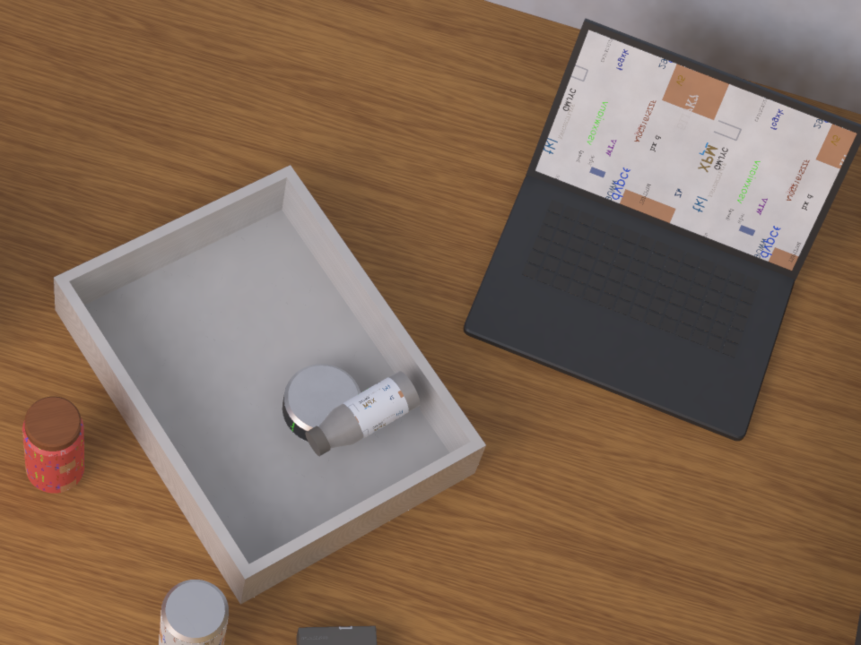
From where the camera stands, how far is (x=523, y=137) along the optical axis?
2.461 metres

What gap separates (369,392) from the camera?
2184 mm

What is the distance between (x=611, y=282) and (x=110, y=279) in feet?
1.887

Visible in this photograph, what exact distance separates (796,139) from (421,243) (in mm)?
446

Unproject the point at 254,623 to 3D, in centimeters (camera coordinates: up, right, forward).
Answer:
(-31.5, -18.4, 212.9)

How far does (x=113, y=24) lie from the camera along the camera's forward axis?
2.452 meters

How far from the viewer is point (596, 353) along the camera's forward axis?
2.323m

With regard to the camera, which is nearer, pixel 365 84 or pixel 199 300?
pixel 199 300

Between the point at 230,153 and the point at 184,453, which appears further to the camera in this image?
the point at 230,153

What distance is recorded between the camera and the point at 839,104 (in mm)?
2543

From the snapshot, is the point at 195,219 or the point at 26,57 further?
the point at 26,57

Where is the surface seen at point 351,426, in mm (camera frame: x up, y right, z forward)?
(-111, -84, 2165)

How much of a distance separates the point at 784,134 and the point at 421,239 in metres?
0.433

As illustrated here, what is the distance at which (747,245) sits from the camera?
7.872ft

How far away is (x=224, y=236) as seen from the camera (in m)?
2.332

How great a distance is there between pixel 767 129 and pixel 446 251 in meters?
0.394

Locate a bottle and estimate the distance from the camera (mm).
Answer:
(364, 414), 2171 mm

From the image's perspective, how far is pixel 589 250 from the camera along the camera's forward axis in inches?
93.88
